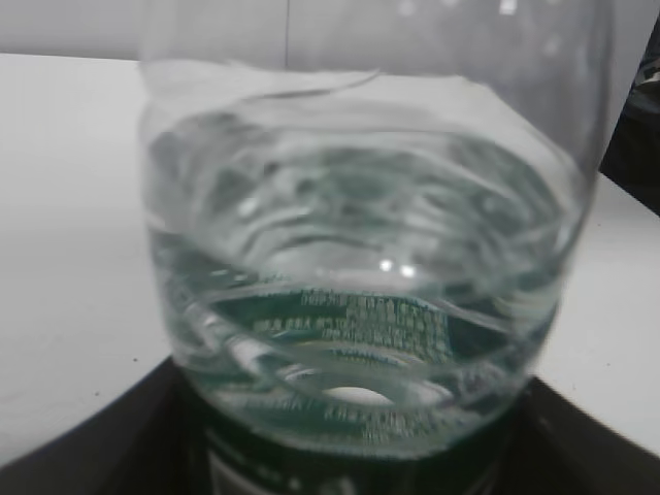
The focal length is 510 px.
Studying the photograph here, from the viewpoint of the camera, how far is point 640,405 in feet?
0.615

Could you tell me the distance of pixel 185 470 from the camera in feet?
0.304

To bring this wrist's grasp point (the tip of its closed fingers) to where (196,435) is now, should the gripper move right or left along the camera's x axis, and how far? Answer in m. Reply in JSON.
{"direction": "left", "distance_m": 0.028}

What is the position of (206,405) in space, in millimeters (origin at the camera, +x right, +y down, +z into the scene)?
(-25, 35, 103)

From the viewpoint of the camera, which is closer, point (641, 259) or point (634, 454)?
point (634, 454)

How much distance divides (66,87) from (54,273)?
0.771ft

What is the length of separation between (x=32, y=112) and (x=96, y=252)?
6.96 inches

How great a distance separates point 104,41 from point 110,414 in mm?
465

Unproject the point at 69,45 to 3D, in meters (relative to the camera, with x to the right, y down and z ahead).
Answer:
(-0.236, -0.168, 0.465)

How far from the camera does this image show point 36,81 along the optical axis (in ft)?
1.277

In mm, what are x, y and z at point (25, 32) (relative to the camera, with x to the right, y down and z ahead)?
(-269, -175, 452)

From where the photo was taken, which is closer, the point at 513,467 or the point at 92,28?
the point at 513,467

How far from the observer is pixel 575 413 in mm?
82

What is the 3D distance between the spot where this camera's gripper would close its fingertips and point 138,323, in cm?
10.0

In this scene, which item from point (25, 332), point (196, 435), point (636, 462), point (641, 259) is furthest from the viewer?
point (641, 259)

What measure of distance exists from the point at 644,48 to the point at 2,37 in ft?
2.001

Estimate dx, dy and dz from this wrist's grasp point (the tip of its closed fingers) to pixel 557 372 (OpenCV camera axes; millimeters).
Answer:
(86, 24, 79)

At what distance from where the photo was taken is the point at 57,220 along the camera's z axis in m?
0.238

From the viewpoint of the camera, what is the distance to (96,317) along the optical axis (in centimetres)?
18.8

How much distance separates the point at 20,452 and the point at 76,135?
0.743 feet

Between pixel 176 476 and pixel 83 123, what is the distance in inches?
11.96

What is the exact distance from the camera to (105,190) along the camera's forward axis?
0.877ft

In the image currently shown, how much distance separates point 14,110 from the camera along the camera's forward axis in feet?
1.121

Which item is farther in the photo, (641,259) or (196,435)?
(641,259)

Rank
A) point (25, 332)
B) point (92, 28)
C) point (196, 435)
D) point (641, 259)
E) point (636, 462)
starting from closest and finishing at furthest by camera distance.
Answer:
point (636, 462)
point (196, 435)
point (25, 332)
point (641, 259)
point (92, 28)

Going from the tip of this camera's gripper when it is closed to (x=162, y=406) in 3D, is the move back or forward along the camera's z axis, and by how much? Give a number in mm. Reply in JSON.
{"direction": "back", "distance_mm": 37}

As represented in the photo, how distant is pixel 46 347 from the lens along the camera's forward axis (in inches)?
6.78
